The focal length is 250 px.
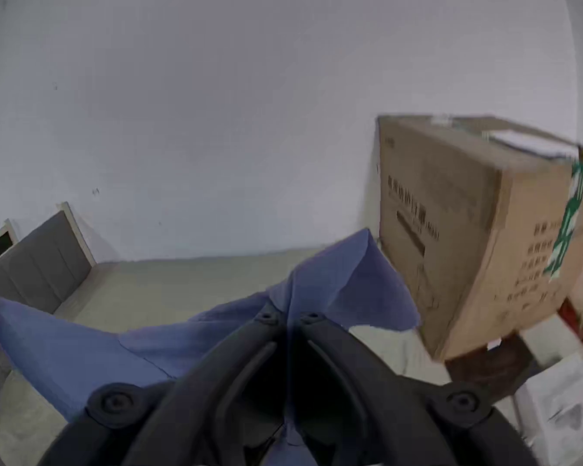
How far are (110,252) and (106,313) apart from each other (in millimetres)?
449

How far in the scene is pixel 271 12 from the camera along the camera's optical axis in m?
0.589

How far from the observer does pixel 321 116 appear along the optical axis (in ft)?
2.577

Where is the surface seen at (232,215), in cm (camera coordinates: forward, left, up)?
(98.3, 24.0, 6.7)

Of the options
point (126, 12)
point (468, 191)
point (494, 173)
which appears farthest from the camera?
point (126, 12)

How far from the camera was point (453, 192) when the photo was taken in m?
0.420

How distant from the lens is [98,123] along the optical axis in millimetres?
755

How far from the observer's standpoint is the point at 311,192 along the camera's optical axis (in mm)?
936

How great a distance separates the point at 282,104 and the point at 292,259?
0.588 m

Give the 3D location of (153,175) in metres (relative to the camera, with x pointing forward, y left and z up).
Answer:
(0.889, 0.566, 0.221)

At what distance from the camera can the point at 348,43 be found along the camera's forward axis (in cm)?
64.6

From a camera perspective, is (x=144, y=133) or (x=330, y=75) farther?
(x=144, y=133)

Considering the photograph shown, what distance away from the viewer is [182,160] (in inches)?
33.87

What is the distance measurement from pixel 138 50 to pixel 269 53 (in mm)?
509

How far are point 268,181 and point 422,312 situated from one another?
27.02 inches

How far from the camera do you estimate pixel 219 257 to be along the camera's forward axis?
106.4 cm

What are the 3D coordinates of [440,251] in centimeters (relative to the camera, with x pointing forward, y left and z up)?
(50.2, -34.1, -5.2)

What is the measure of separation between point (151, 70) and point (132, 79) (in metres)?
0.093

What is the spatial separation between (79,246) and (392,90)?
5.396 ft

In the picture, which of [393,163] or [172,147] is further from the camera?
[172,147]

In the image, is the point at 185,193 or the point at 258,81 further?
the point at 185,193

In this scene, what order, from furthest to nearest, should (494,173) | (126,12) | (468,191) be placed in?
(126,12) > (468,191) > (494,173)

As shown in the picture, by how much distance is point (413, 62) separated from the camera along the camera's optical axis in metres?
0.663
